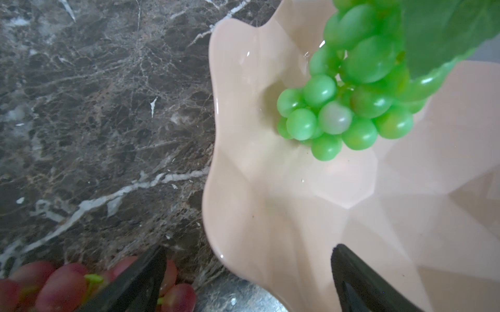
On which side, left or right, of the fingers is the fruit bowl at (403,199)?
right
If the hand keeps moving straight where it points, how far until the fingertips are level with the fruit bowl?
about 5.9 centimetres
